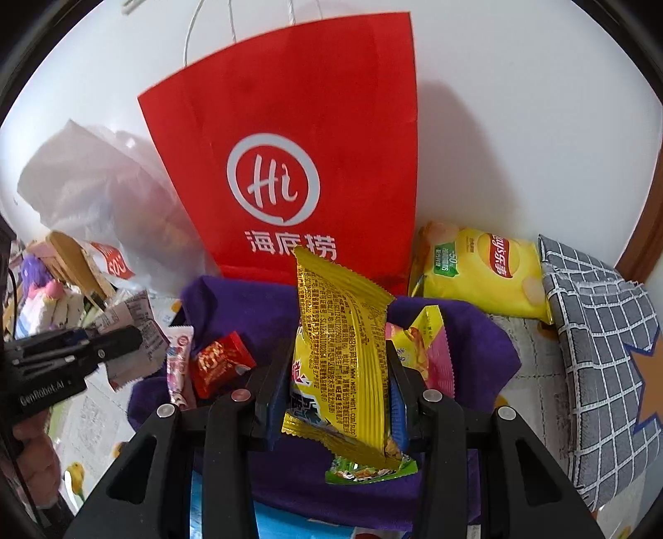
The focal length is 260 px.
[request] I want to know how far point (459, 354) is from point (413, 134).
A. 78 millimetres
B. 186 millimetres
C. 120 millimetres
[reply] B. 186 millimetres
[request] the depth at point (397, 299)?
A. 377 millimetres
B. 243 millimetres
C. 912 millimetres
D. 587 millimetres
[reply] B. 243 millimetres
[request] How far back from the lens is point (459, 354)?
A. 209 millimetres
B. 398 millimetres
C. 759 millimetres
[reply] A. 209 millimetres
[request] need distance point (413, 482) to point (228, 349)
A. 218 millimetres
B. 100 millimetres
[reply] A. 218 millimetres
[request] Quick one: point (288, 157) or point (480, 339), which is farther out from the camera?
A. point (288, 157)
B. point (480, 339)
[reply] B. point (480, 339)
